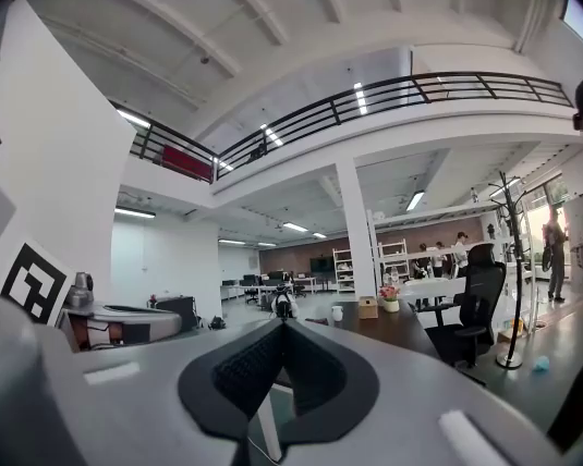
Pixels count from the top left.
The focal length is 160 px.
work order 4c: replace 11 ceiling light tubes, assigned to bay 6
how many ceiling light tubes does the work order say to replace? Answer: it says to replace 11 ceiling light tubes.
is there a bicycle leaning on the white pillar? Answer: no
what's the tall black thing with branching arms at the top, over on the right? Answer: a coat rack
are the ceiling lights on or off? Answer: they're on
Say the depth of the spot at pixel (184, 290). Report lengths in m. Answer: ~3.07 m
